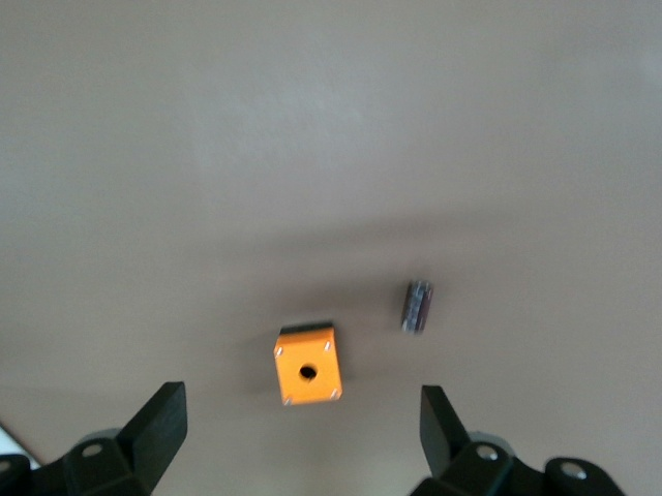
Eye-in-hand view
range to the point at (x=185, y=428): 166 millimeters.
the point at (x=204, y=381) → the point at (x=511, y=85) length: 557 millimeters.
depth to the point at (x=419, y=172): 500 millimeters.
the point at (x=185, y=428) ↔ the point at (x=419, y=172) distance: 412 millimeters.
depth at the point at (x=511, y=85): 479 millimeters.
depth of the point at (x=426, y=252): 522 millimeters.
